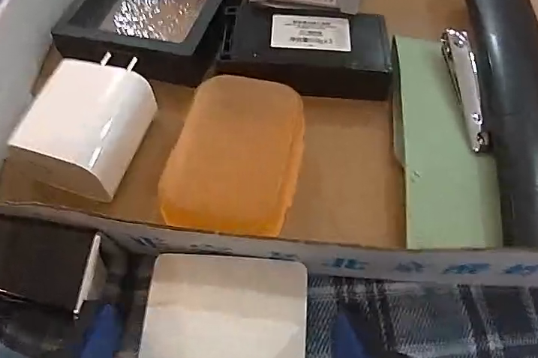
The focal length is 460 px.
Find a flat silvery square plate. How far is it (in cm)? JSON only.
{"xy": [220, 343], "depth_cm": 11.8}
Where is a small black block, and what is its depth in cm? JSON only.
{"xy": [33, 264], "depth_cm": 12.4}
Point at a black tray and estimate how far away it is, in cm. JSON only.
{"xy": [157, 10], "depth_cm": 19.0}
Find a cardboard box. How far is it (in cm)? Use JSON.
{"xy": [371, 268], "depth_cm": 12.6}
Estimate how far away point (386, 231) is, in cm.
14.7
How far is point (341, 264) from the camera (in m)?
0.125
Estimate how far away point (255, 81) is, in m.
0.159
